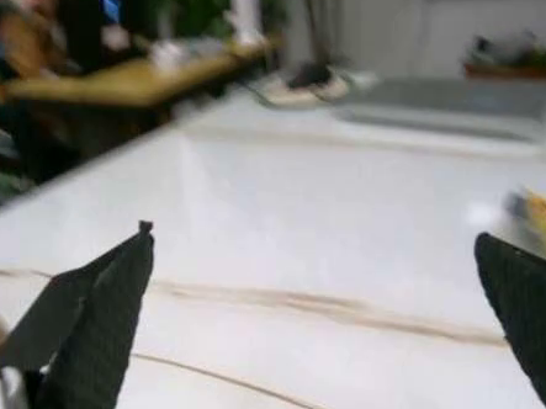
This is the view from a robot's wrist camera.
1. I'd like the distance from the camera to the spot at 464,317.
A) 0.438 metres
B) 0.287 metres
B)
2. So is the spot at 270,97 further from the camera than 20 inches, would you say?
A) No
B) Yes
B)
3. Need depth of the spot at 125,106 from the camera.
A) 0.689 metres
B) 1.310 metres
B)
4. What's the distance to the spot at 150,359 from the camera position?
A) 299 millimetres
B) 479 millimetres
A)
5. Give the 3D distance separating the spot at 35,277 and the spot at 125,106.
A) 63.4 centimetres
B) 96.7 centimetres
B)
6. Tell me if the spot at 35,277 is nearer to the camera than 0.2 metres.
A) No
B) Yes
A)
